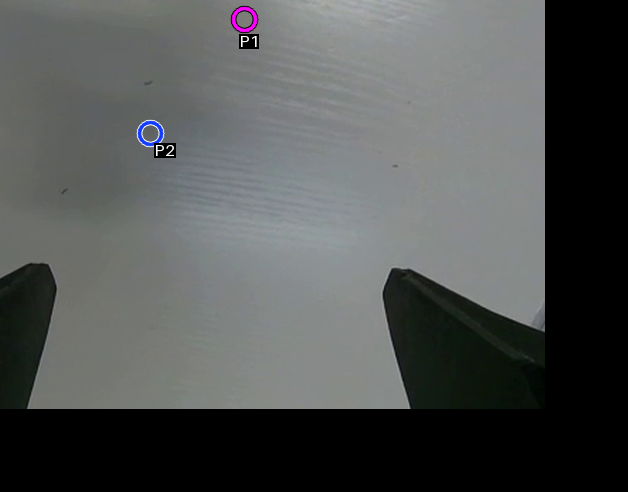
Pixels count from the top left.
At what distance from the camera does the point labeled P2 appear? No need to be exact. 0.25 m
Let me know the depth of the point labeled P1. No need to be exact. 0.24 m
